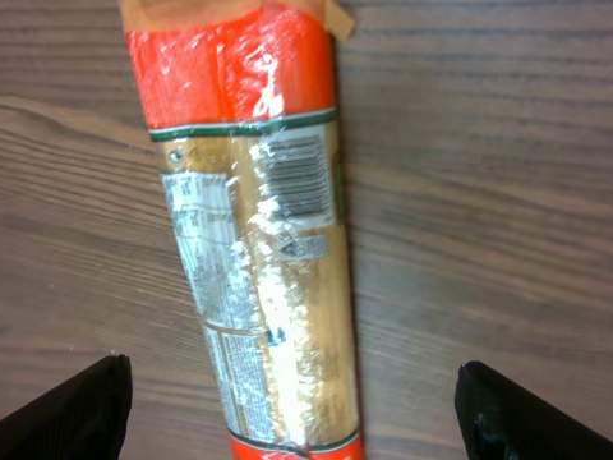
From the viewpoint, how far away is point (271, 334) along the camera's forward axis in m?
0.196

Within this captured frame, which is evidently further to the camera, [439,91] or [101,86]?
[101,86]

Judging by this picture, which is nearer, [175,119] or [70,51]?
[175,119]

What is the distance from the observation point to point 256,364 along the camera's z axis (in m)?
0.205

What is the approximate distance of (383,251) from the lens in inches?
8.40

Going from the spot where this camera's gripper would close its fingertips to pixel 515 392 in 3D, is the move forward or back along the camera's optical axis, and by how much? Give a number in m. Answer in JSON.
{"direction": "back", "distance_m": 0.020}

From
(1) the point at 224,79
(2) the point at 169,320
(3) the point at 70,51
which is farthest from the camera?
(2) the point at 169,320

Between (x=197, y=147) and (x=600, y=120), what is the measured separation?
16.7 cm

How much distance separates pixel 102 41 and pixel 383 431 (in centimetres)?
27.1

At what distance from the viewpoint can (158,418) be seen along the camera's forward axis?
29.8 centimetres

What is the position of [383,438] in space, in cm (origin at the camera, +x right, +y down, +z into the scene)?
(4.9, 13.3, 26.4)

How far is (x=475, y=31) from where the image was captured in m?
0.168

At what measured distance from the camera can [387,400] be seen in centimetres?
25.1

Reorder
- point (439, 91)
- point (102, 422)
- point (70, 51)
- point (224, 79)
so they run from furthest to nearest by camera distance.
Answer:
point (70, 51), point (439, 91), point (224, 79), point (102, 422)

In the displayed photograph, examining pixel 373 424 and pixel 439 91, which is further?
pixel 373 424

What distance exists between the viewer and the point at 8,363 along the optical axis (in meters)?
0.305

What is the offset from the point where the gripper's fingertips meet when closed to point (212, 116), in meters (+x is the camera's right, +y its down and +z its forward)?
(-0.034, -0.079, 0.067)

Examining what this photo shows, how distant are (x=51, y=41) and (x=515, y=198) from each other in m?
0.236

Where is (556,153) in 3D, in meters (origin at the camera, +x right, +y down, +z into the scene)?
(0.108, -0.033, 0.181)

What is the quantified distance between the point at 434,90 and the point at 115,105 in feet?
0.510

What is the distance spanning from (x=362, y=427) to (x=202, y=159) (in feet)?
0.648

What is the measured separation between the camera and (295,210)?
0.573 ft

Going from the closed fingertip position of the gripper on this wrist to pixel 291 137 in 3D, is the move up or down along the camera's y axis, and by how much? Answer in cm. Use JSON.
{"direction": "up", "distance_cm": 7.1}

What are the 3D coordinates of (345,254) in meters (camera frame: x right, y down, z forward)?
(0.019, 0.012, 0.202)

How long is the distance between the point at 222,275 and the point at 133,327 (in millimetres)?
117

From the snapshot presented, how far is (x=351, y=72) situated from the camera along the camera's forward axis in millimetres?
182

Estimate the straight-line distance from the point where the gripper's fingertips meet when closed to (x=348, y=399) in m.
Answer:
0.146
